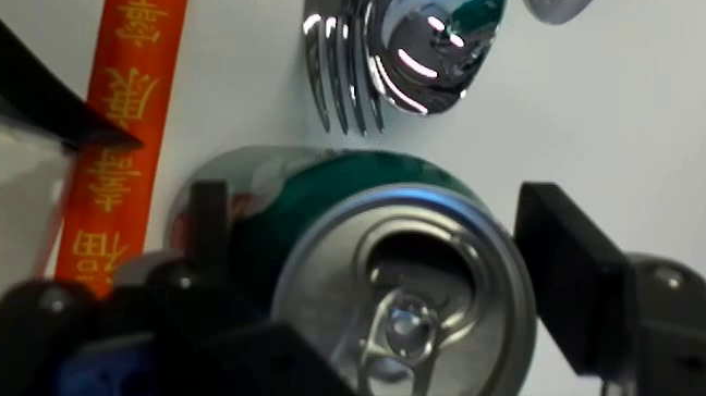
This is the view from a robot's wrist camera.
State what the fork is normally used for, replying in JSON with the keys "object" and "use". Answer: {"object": "fork", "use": "picking up and eating food"}
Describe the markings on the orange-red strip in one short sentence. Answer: It has gold Chinese characters printed along its length.
how much behind the surface at column 438, row 37 is the surface at column 637, row 192
(Unit: centimetres) Answer: 6.3
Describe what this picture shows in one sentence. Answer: An opened green and silver drink can sits between black gripper fingers on a white surface, near a shiny metal fork, a rounded shiny piece of metal and an orange-red strip with gold characters.
what depth is the fork at column 344, row 4 at
(Unit: centimetres) Answer: 27.5
For this image, determine the depth of the orange chopstick packet at column 142, row 26. (Unit: centimetres) Answer: 26.3
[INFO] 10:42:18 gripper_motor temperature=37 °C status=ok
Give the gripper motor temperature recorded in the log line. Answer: 37 °C
